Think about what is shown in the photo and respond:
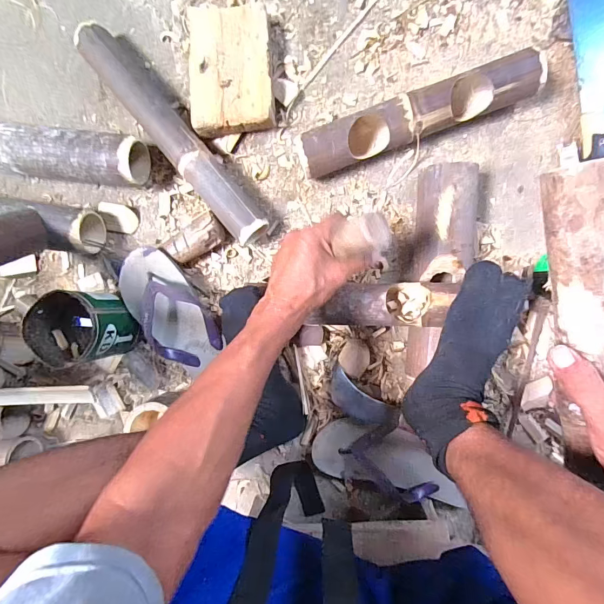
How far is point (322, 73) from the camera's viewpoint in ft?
1.715

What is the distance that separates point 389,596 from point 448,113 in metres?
0.540

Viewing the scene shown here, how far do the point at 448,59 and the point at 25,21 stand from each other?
2.075ft

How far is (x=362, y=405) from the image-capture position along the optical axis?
1.735 feet

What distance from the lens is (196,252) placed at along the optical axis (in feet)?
1.751

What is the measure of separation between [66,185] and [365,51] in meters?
0.499

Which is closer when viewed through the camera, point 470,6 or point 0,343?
point 470,6

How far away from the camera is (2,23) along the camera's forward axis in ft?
1.820

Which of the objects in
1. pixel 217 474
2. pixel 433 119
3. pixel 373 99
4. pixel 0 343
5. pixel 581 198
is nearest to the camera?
pixel 581 198

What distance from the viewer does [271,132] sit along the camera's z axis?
1.763 ft

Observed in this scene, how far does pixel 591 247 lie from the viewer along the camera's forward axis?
26.4 cm

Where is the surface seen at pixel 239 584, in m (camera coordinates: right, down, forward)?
(-0.061, 0.275, 0.352)

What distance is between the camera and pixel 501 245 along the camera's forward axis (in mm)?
522

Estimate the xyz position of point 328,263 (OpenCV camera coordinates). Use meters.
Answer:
(0.029, -0.042, 0.397)

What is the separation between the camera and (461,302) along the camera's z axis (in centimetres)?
43.0

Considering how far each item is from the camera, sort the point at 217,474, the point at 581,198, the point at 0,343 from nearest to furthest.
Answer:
the point at 581,198, the point at 217,474, the point at 0,343

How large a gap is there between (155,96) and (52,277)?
33.7 cm

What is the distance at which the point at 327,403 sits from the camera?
0.561 meters

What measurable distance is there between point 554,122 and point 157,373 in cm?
69.7

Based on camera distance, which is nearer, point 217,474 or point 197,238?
point 217,474

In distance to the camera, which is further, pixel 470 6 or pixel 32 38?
pixel 32 38

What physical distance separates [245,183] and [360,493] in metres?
0.511

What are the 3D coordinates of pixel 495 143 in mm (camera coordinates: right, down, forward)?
(274, -225, 513)
